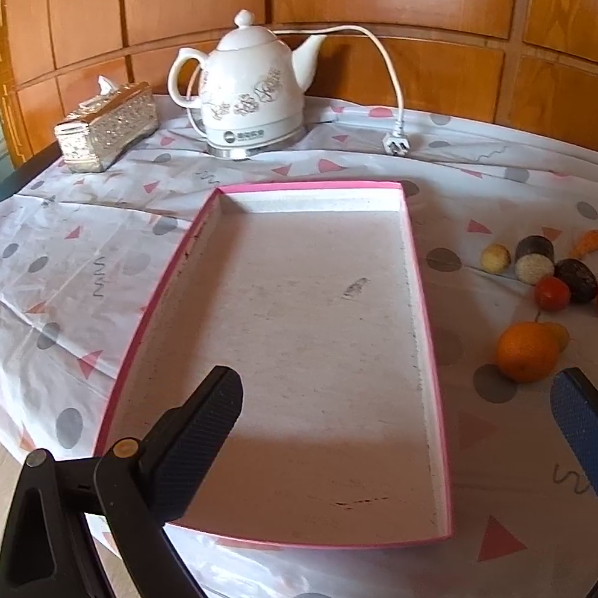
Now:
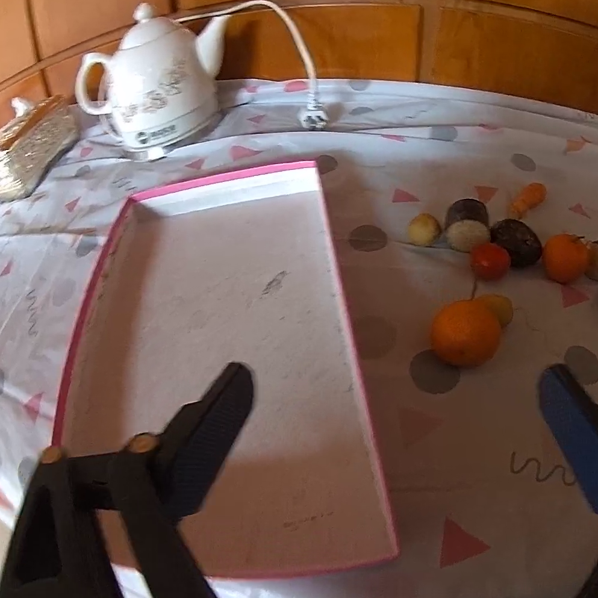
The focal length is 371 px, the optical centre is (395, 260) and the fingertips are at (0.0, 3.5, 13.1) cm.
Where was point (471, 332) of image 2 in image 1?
[534, 349]
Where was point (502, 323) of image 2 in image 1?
[560, 347]
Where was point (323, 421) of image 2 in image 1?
[389, 415]
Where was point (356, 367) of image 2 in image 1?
[431, 370]
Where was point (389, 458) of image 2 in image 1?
[450, 454]
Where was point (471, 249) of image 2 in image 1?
[536, 282]
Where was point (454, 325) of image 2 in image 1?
[519, 341]
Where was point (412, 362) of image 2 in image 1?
[475, 373]
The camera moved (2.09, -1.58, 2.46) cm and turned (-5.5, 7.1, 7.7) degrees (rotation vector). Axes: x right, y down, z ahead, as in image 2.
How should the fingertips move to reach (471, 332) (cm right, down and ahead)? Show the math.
Same point in image 1: (534, 349)
Lens distortion: too large to triangulate
Estimated depth ≈ 19.9 cm
Right of the camera ≈ 4.2 cm
Down from the camera ≈ 4.0 cm
Offset = (right, down, depth) - fingertips = (4.2, 4.0, 19.9) - (0.0, 3.5, 13.1) = (4.2, 0.5, 6.8) cm
Between the fingers? no
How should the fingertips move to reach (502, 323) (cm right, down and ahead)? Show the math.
Same point in image 1: (560, 347)
Lens distortion: too large to triangulate
Estimated depth ≈ 22.9 cm
Right of the camera ≈ 6.9 cm
Down from the camera ≈ 4.1 cm
Offset = (right, down, depth) - fingertips = (6.9, 4.1, 22.9) - (0.0, 3.5, 13.1) = (6.9, 0.6, 9.8) cm
Between the fingers? no
